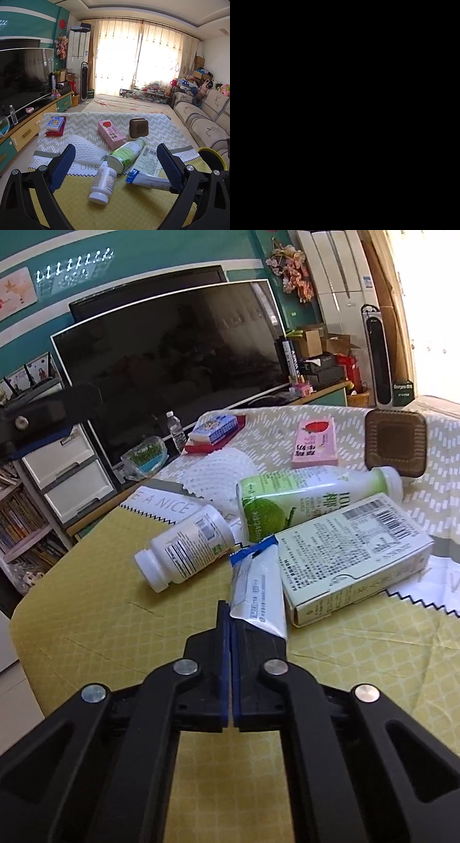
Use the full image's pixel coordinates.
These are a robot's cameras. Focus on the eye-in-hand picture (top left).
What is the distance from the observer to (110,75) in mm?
2792

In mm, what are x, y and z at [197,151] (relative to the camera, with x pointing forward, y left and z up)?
(400, -407, -180)

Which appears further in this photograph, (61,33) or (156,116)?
(61,33)

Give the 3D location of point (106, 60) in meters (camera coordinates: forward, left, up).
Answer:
(2.619, 0.225, 1.445)

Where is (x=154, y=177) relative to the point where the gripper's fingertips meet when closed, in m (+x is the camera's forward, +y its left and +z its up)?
(0.067, -0.086, -0.098)

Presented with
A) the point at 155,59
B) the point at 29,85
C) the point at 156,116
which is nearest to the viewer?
the point at 156,116

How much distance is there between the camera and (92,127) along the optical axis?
0.433 meters

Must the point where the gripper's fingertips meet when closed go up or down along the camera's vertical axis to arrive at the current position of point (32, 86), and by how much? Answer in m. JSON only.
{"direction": "up", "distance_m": 0.490}

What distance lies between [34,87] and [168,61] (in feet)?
10.037

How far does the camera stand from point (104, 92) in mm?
2953

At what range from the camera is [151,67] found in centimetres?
254.7

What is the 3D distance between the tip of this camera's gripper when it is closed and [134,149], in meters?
0.170

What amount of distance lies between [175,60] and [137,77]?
1.189 metres

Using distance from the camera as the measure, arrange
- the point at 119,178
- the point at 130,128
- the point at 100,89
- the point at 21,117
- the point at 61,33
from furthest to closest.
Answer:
the point at 100,89
the point at 61,33
the point at 21,117
the point at 130,128
the point at 119,178

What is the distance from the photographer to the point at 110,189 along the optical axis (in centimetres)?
17.9

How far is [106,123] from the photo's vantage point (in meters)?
0.409

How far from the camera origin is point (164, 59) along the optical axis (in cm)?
238.2

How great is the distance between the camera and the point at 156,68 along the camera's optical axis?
2.533m

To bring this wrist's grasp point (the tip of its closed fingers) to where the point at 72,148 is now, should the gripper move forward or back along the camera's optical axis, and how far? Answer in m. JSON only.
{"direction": "back", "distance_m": 0.029}

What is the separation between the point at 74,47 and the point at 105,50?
0.838 metres

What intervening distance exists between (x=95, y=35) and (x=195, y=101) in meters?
2.923

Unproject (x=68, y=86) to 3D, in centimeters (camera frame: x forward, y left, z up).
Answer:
(201.3, 94.1, 57.3)

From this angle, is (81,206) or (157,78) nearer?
(81,206)

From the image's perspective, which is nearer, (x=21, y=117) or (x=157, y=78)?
(x=21, y=117)

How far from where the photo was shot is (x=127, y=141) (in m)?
0.387

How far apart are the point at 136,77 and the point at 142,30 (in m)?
1.341

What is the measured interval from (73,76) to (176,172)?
246.0 cm
